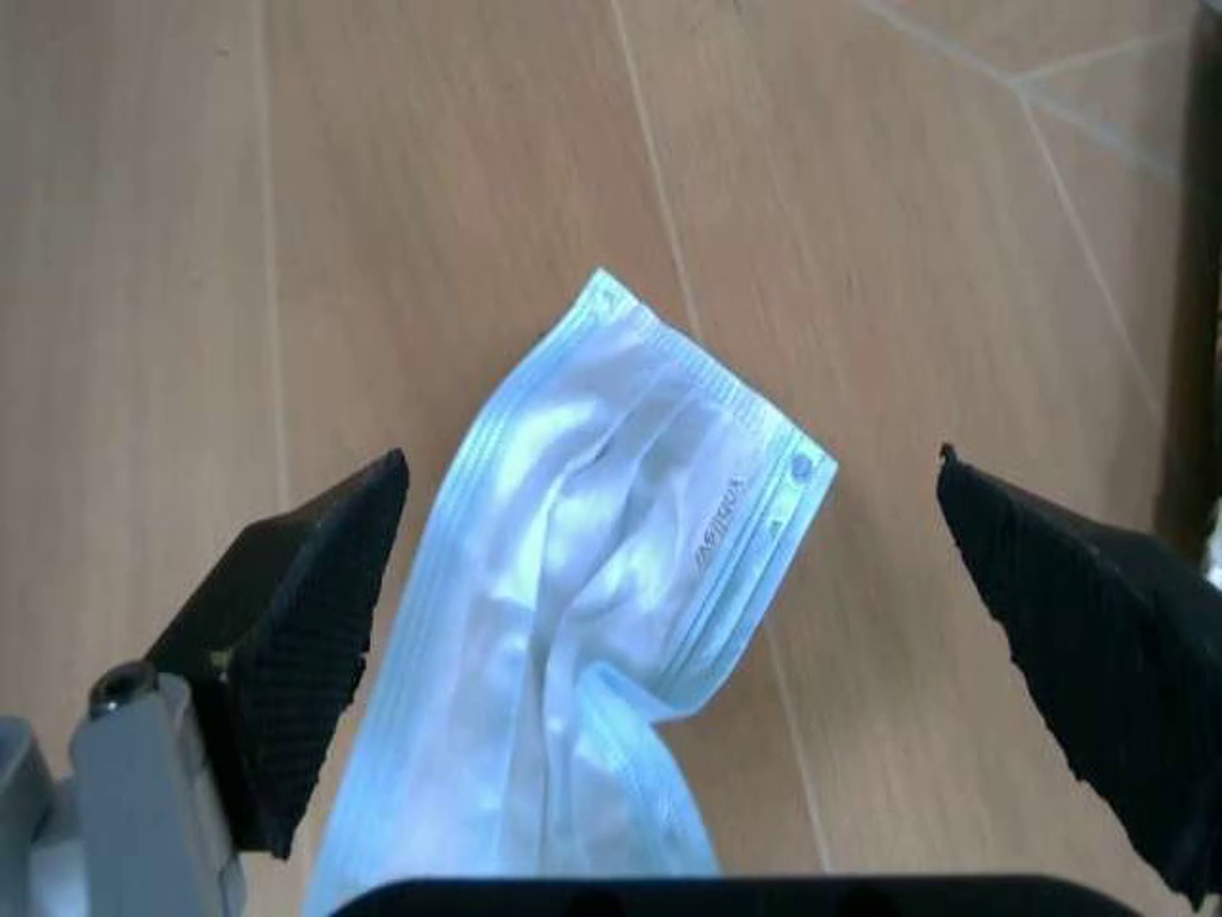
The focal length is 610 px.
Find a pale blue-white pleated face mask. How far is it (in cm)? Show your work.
Position in the image: (631, 497)
Endpoints: (411, 577), (723, 679)
Apparent span = sqrt((723 - 411)^2 + (679 - 577)^2) = 328 px
Actual span: about 10.0 cm
Distance = focal length * actual span / apparent span = 610 * 10.0 / 328 = 18.6 cm
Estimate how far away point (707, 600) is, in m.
0.193
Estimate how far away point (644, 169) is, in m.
0.243
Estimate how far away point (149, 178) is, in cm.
24.7
